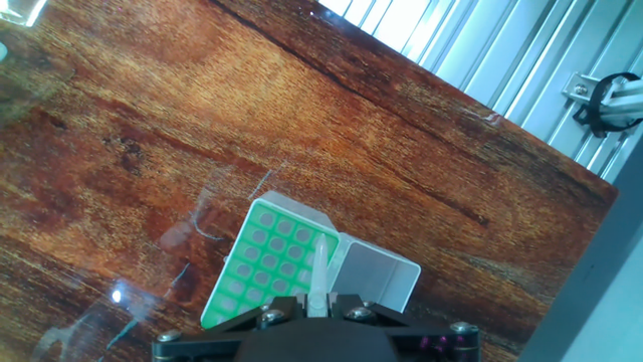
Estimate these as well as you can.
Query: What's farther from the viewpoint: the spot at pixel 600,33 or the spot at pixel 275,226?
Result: spot at pixel 600,33
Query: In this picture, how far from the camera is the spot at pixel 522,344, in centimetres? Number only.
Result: 56.4
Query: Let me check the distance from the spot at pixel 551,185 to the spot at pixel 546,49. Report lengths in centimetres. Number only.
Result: 16.2
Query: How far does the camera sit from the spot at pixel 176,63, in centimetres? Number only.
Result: 52.0
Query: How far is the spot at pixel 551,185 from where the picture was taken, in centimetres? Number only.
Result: 55.0
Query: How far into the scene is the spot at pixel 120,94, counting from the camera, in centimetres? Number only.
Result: 52.0
